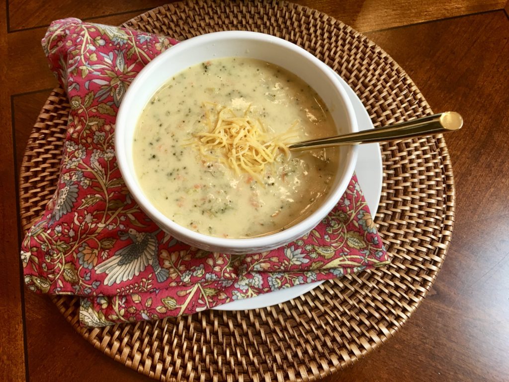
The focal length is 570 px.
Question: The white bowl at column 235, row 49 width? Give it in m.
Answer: 0.161 m

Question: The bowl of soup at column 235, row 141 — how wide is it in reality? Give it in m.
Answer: 0.160 m

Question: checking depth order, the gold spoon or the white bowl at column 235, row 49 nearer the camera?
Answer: the gold spoon

